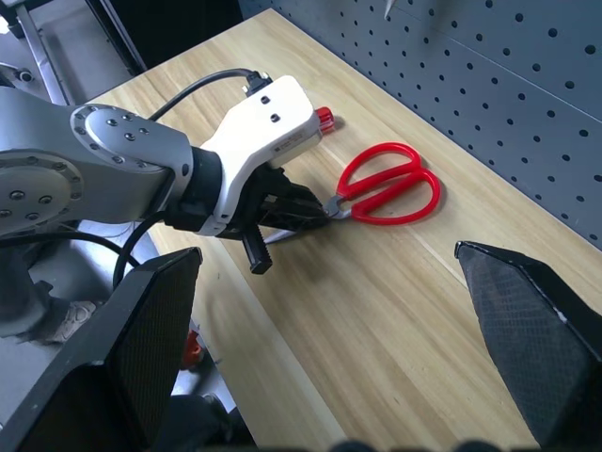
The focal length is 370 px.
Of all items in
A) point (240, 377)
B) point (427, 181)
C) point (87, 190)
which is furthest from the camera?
point (427, 181)

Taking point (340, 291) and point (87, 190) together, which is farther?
point (340, 291)

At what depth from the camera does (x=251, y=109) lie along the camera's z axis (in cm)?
24.0

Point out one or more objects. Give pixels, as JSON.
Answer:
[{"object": "red screwdriver handle", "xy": [324, 118]}]

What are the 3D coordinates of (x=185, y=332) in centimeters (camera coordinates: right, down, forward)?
(-2.7, 2.7, 9.2)

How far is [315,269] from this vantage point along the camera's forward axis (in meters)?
0.312

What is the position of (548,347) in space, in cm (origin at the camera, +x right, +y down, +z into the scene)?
(4.7, 2.3, 6.8)

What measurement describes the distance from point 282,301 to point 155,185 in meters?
0.141

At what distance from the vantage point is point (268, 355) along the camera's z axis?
0.927 feet

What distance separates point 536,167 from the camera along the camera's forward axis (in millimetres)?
289

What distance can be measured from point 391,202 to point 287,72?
23.3 cm

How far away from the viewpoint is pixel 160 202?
22.4 centimetres

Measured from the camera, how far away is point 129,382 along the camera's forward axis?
64 mm

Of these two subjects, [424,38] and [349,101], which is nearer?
[424,38]

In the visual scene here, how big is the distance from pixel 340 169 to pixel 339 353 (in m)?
0.176

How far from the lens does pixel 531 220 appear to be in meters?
0.302

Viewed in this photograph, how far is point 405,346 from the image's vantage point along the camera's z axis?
0.269m

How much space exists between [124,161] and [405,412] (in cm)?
23.6
